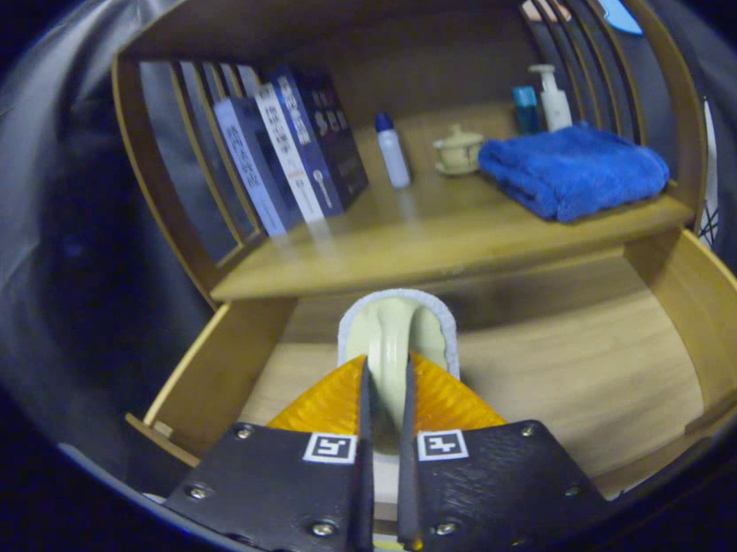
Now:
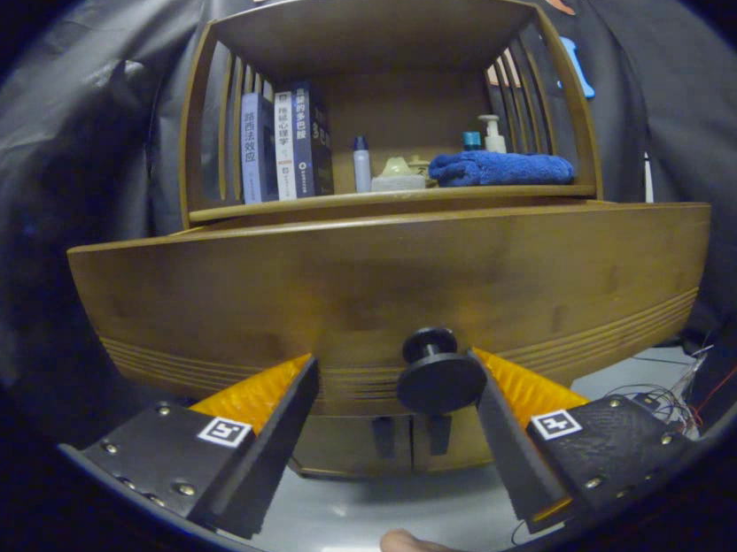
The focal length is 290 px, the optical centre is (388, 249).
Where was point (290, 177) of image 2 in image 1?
[308, 190]
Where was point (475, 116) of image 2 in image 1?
[523, 66]
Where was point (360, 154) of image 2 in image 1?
[386, 137]
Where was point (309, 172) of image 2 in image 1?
[328, 182]
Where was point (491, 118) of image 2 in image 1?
[544, 70]
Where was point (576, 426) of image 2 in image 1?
on the gripper
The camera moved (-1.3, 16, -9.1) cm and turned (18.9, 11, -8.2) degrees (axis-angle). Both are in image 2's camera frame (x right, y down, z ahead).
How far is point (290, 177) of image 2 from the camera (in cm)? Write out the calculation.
Same point in image 1: (308, 190)
Lens distortion: too large to triangulate
Depth by eye: about 47.8 cm
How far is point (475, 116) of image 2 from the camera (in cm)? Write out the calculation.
Same point in image 1: (523, 66)
Lens distortion: too large to triangulate
Depth by eye: about 60.9 cm
